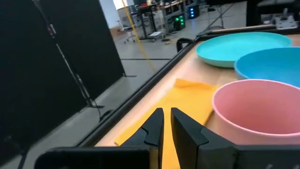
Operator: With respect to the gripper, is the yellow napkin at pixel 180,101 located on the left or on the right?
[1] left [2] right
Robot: [2]
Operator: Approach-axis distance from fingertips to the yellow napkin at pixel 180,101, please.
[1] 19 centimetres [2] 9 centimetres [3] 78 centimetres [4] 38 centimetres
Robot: [1]
